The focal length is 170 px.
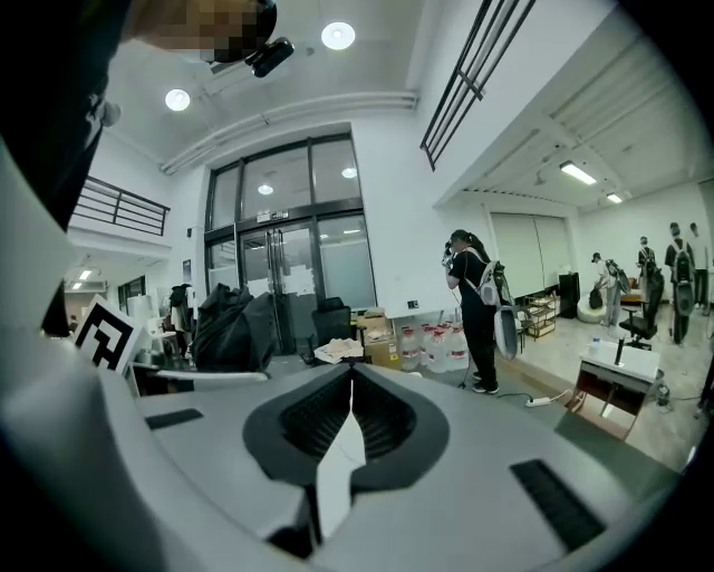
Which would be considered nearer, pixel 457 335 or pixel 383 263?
pixel 457 335

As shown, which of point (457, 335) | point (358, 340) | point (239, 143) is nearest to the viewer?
point (457, 335)

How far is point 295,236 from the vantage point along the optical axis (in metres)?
2.884

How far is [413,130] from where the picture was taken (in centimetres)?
256.8

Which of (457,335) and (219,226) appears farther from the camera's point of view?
(219,226)

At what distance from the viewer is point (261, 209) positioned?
9.590 ft

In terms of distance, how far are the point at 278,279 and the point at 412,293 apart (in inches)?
90.93

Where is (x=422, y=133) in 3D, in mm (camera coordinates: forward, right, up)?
(2558, 1320, 2948)

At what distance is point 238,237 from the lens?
2.833 meters

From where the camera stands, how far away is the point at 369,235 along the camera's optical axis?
8.658 feet

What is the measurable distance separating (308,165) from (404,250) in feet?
8.199

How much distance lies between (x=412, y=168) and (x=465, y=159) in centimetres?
126.4

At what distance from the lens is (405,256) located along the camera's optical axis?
8.520 feet

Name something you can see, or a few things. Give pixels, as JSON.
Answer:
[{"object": "umbrella", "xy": [229, 326]}]

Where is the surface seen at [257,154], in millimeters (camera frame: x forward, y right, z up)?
(2869, -2165, 2814)

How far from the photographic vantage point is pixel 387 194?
8.536 ft

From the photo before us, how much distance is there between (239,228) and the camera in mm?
2798

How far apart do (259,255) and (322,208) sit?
145.7 centimetres
